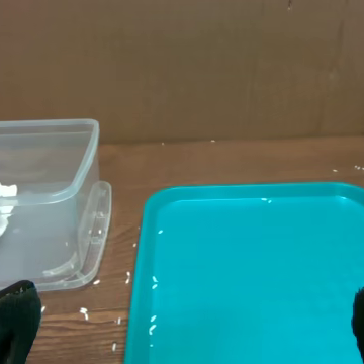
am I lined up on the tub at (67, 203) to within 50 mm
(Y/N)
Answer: N
